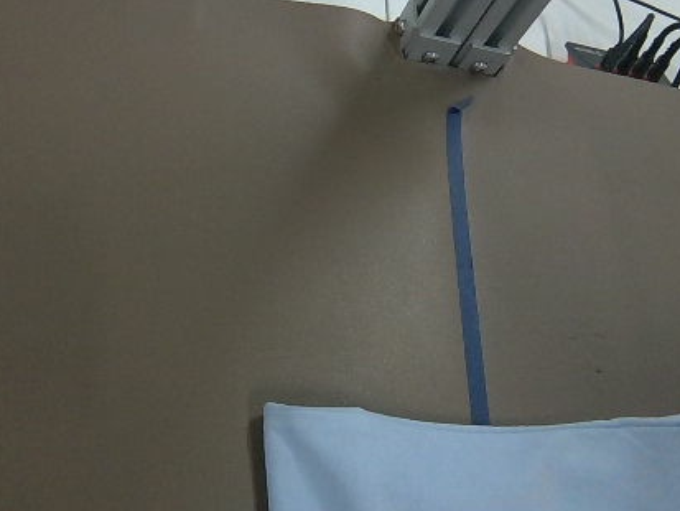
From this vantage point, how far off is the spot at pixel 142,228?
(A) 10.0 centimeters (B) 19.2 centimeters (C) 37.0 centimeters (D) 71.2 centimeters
(C) 37.0 centimeters

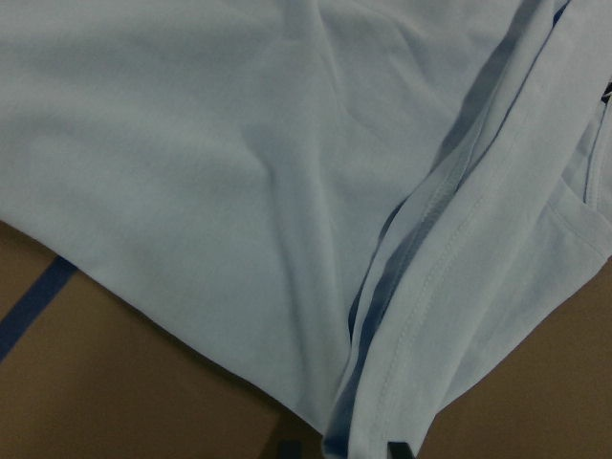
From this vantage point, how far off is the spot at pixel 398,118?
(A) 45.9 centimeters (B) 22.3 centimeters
(B) 22.3 centimeters

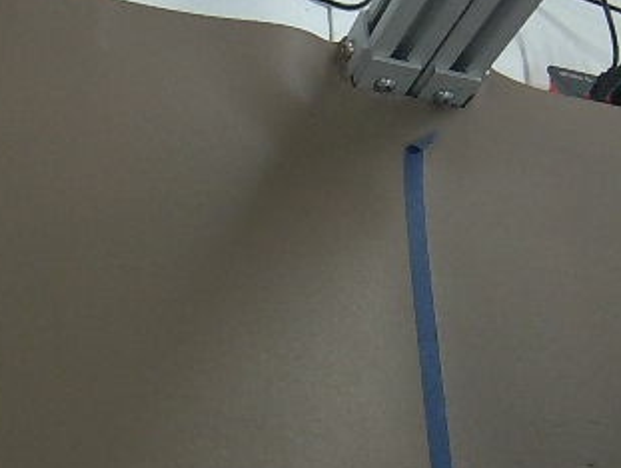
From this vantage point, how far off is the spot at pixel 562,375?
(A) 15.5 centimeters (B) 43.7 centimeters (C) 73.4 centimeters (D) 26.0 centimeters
(B) 43.7 centimeters

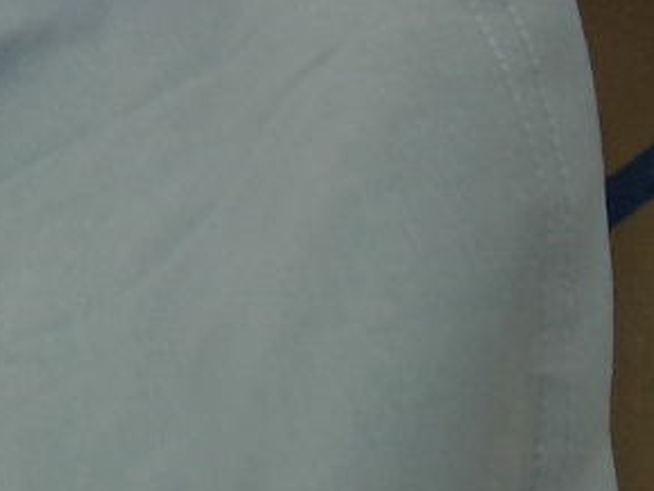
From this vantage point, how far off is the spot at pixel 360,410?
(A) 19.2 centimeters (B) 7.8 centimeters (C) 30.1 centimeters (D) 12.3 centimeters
(A) 19.2 centimeters

